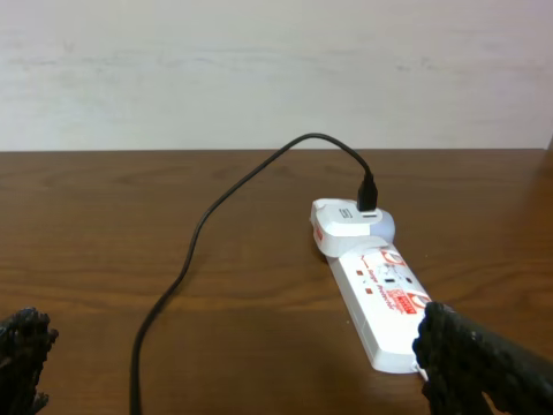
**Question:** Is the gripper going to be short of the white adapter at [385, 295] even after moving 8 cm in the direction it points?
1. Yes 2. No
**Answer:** 1

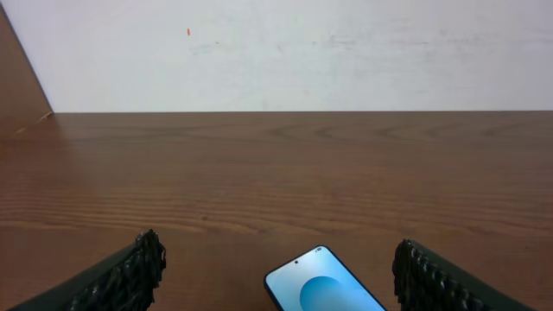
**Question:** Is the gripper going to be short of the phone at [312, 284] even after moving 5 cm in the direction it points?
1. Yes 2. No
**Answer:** 1

